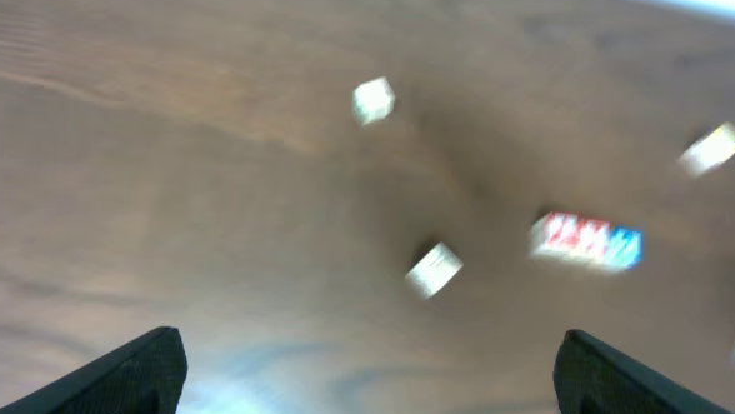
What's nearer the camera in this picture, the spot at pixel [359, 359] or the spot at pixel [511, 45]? Looks like the spot at pixel [359, 359].
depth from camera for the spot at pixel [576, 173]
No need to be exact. I'd estimate 447 mm.
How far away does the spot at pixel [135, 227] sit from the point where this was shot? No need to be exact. Depth: 394 mm.
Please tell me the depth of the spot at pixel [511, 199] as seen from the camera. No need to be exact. Around 432 mm.
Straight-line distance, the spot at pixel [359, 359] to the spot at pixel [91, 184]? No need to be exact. My estimate is 317 mm.
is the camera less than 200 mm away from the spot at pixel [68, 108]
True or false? False.
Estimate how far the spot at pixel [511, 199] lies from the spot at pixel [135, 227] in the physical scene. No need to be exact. They're about 383 mm apart.
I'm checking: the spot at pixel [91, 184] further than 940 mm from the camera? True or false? False.
